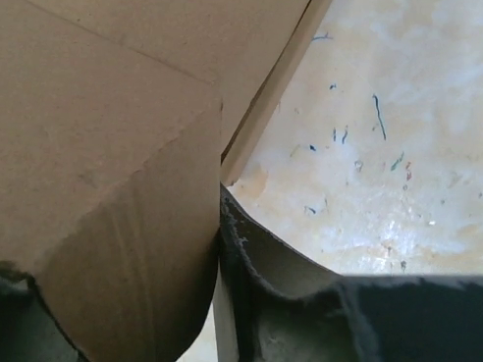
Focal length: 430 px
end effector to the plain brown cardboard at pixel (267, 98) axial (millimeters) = 86
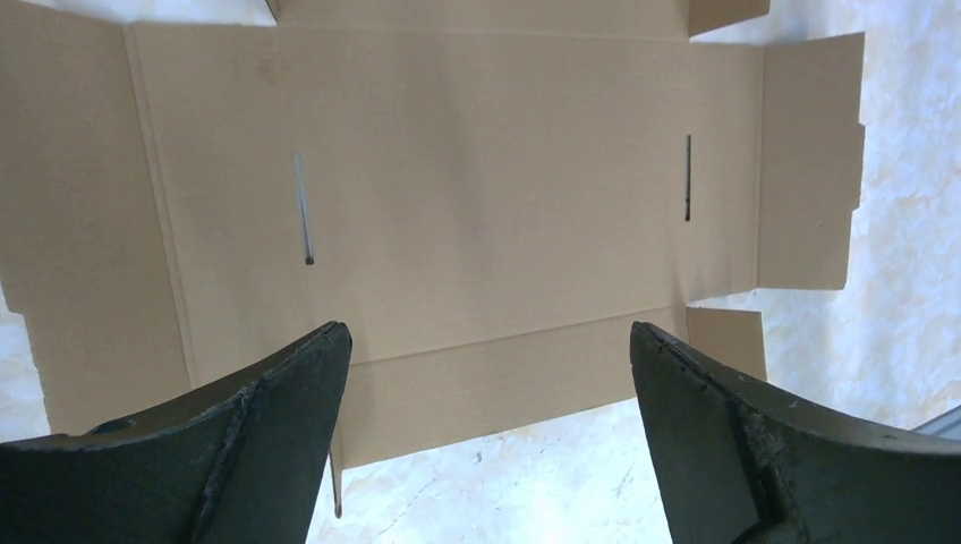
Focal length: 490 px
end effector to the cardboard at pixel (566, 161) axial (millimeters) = 175
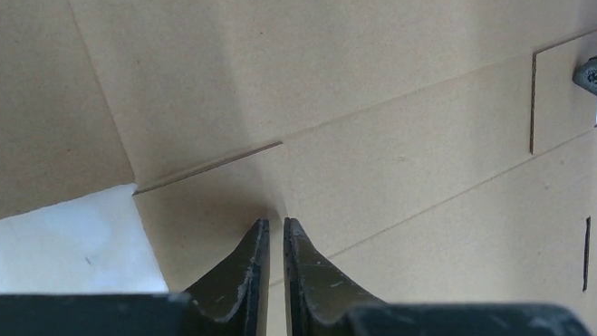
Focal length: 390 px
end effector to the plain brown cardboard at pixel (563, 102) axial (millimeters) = 84
